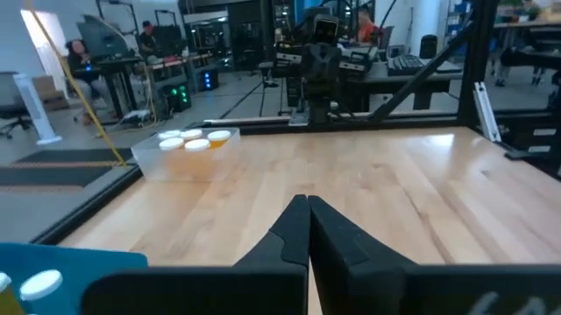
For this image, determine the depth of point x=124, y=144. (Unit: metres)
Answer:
3.462m
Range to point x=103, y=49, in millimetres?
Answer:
3596mm
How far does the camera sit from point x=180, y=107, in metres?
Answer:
4.280m
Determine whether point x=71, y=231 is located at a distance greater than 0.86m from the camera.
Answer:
no
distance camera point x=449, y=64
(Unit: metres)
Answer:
1.029m
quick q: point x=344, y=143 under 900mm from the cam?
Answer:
yes
